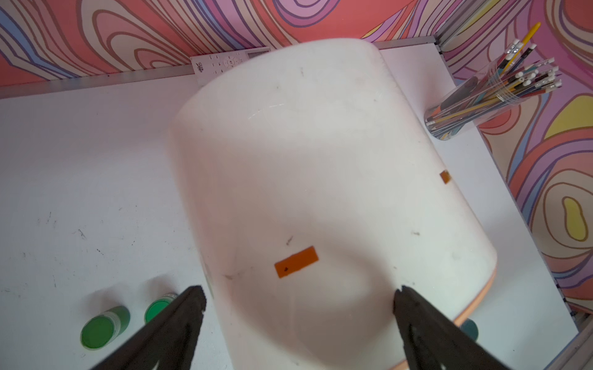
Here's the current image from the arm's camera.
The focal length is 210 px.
closer: the surface at x=126, y=92 or the surface at x=170, y=323: the surface at x=170, y=323
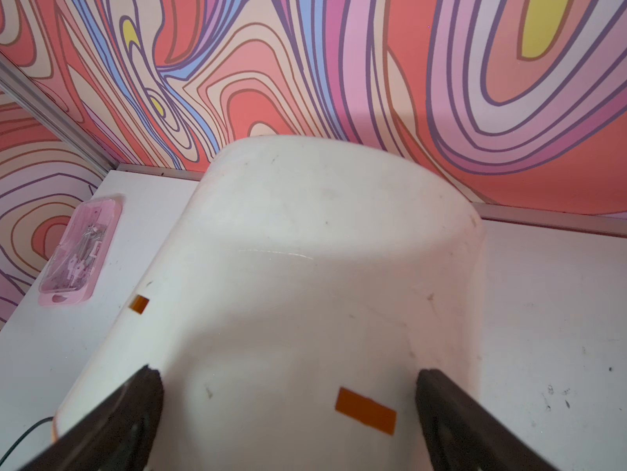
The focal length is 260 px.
closer: the surface at x=377, y=187 or the surface at x=38, y=165: the surface at x=377, y=187
